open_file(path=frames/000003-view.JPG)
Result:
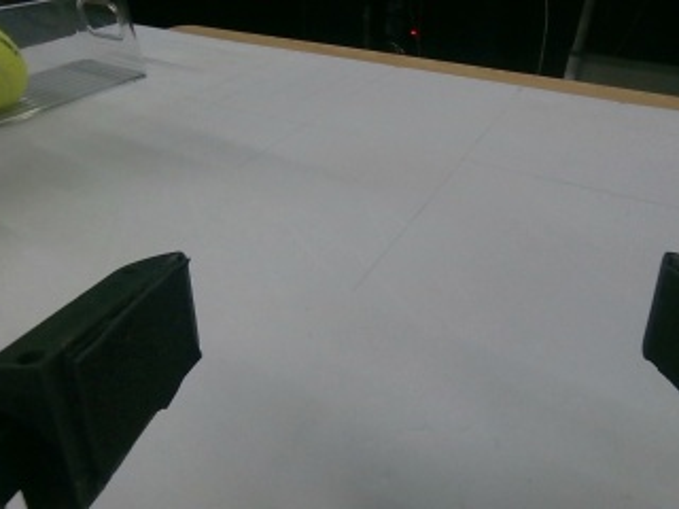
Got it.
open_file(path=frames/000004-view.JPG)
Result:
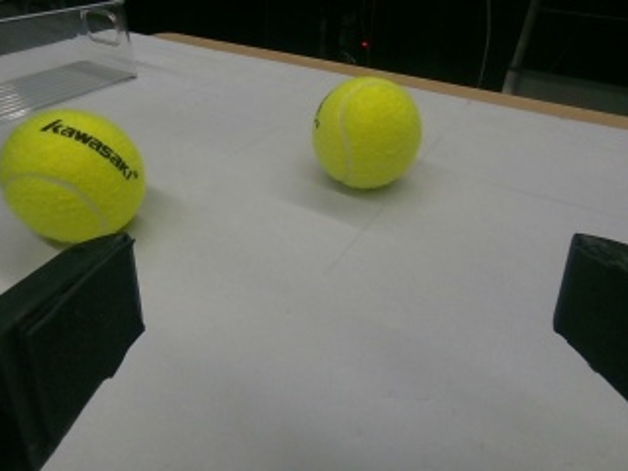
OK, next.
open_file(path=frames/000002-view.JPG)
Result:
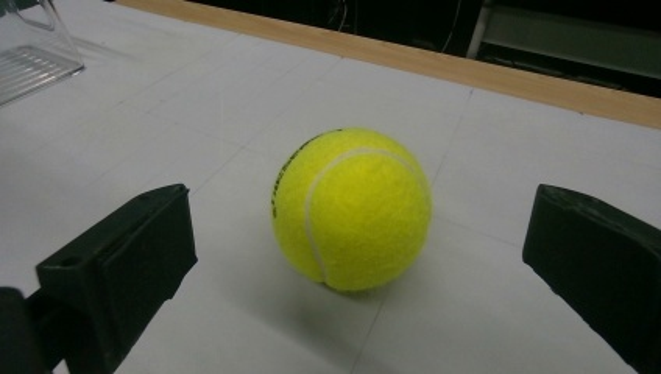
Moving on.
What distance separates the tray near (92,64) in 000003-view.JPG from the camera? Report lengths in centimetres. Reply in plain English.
The tray near (92,64) in 000003-view.JPG sits about 39.7 cm away.
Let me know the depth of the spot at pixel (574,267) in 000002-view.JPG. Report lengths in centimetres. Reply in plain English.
Somewhere near 7.8 cm.
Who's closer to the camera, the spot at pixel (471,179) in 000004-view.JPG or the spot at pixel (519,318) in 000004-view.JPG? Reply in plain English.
The spot at pixel (519,318) in 000004-view.JPG.
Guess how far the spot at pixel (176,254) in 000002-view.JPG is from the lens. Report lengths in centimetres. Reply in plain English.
I'd say 8.0 cm.
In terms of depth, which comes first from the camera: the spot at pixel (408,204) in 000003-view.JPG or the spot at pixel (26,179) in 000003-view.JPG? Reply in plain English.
The spot at pixel (408,204) in 000003-view.JPG is nearer.
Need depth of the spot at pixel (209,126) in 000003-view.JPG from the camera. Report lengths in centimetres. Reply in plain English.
Close to 34.1 cm.
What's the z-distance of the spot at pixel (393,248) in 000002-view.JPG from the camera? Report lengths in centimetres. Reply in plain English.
Its depth is about 11.7 cm.
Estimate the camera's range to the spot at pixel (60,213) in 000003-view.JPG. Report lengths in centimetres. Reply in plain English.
Approximately 26.0 cm.
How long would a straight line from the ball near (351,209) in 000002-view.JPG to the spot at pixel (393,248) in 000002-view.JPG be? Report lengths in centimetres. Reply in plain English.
It comes to 2.1 cm.
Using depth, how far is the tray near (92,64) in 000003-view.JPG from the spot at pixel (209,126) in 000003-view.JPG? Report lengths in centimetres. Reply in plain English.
Roughly 13.8 cm in a straight line.
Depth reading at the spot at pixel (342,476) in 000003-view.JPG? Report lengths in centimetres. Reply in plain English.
About 13.7 cm from the camera.
